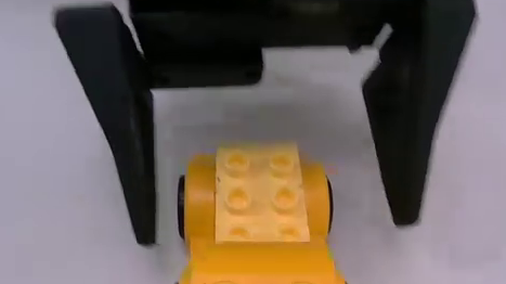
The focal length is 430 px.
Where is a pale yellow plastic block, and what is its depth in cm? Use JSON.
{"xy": [259, 194], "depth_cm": 15.0}
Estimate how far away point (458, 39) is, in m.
0.142
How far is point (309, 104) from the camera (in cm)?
23.8
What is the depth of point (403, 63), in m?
0.155
